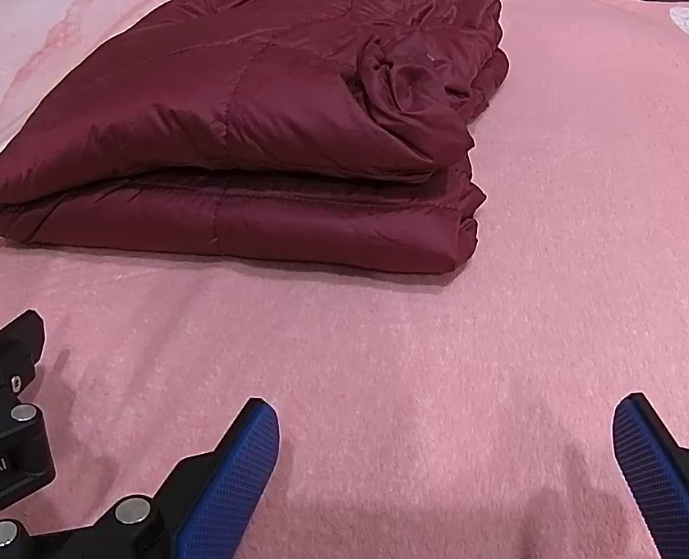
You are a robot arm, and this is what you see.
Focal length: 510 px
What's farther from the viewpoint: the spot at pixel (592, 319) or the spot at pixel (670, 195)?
The spot at pixel (670, 195)

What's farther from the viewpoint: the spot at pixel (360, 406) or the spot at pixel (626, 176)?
The spot at pixel (626, 176)

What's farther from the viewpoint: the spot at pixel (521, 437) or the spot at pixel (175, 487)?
The spot at pixel (521, 437)

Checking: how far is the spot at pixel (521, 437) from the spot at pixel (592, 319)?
Approximately 2.3 inches

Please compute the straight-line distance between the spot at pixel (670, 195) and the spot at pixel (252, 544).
Approximately 9.8 inches

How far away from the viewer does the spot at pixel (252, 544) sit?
Approximately 4.9 inches

